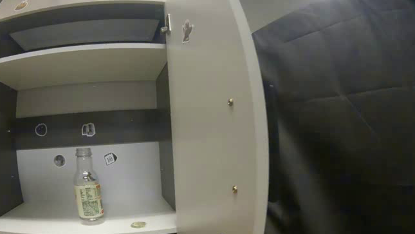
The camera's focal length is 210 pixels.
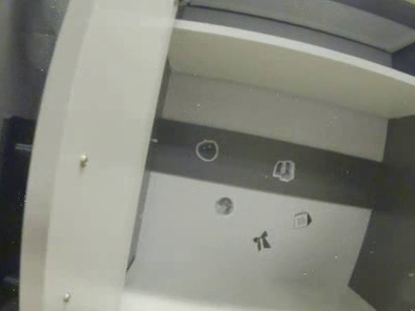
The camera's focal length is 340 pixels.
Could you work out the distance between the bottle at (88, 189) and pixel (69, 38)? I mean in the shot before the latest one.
536 millimetres.
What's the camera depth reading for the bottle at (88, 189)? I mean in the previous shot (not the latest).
370 millimetres.
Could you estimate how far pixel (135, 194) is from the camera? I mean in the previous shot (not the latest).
582 millimetres.
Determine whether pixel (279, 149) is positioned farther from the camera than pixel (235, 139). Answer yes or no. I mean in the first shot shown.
Yes.
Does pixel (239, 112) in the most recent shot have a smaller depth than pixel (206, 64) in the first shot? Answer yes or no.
No.
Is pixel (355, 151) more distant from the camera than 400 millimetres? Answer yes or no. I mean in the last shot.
Yes.
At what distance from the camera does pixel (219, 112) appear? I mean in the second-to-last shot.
245 millimetres.
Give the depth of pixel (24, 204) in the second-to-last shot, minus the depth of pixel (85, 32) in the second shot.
235 millimetres.
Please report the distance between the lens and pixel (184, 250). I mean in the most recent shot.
676 millimetres.
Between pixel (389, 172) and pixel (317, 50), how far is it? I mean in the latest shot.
383 millimetres.
